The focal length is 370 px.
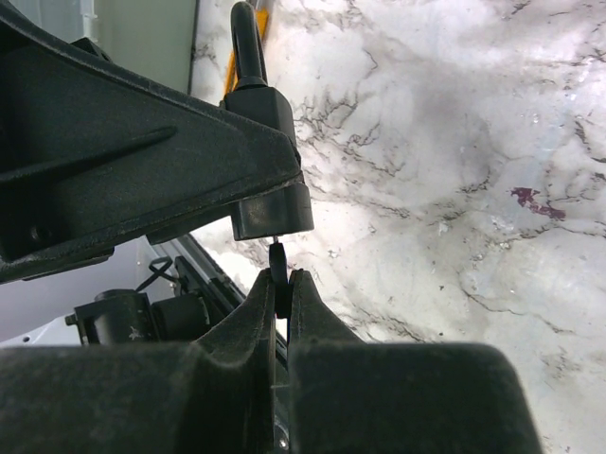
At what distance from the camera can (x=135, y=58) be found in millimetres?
371

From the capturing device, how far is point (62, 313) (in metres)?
0.665

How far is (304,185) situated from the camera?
124 millimetres

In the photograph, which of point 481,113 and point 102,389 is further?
point 481,113

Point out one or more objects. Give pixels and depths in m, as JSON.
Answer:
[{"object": "key", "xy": [276, 272], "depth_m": 0.131}]

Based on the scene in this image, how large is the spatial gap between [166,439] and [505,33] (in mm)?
209

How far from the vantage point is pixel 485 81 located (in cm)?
18.3

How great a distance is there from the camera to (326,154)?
0.277 metres

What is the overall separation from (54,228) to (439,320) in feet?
0.656

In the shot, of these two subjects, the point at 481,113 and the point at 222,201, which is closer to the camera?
the point at 222,201

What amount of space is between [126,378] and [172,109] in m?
0.090

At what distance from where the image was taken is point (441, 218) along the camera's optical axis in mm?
212

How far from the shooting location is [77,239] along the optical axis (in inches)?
3.74

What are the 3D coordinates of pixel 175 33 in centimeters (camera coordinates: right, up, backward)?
(-13.9, 20.9, -39.1)

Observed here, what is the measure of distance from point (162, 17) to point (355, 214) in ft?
0.959

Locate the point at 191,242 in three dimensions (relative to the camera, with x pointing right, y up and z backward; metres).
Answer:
(-0.155, -0.018, -0.503)

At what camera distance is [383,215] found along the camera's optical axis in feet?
0.801

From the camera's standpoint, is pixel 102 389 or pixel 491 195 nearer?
pixel 102 389
